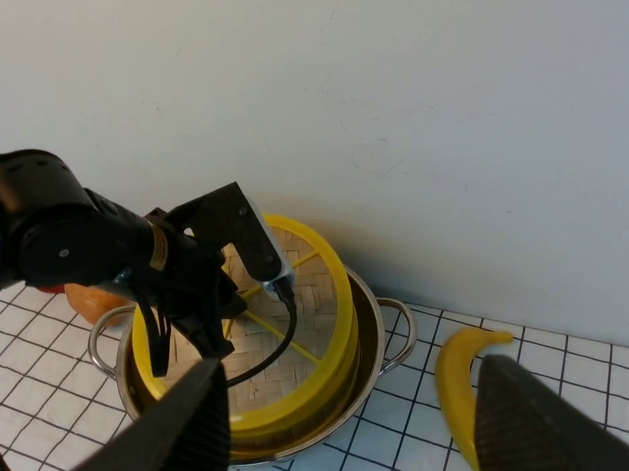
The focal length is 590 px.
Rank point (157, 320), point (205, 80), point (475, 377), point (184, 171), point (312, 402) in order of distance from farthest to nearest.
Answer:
1. point (184, 171)
2. point (475, 377)
3. point (205, 80)
4. point (312, 402)
5. point (157, 320)

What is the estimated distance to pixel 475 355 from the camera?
0.668m

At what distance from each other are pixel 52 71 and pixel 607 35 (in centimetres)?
55.1

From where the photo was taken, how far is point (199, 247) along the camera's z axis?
0.461 metres

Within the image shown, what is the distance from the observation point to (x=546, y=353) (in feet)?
2.193

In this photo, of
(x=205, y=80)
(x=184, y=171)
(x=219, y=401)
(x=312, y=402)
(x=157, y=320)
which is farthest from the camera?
(x=184, y=171)

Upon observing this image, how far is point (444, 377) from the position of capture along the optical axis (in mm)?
622

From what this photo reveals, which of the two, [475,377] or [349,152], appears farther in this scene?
[475,377]

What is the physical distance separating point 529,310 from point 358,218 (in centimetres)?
22.6

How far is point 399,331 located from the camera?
70.5 centimetres

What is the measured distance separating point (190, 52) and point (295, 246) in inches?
8.76

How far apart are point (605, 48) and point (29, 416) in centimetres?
66.6

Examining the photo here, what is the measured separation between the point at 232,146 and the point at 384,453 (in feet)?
1.187

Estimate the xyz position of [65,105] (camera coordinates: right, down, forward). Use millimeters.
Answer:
(-285, -149, 695)

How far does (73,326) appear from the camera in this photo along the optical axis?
0.743m

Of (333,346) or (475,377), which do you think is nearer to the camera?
(333,346)

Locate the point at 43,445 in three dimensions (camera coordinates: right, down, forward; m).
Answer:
(-0.284, 0.221, 0.630)

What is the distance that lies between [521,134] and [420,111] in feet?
0.303

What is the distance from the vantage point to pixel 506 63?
49.0 centimetres

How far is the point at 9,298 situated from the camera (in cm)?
78.4

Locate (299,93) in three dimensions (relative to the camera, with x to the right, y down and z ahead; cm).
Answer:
(-1.5, -13.8, 57.8)

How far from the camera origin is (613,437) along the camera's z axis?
0.274 feet

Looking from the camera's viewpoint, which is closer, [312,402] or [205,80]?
[312,402]
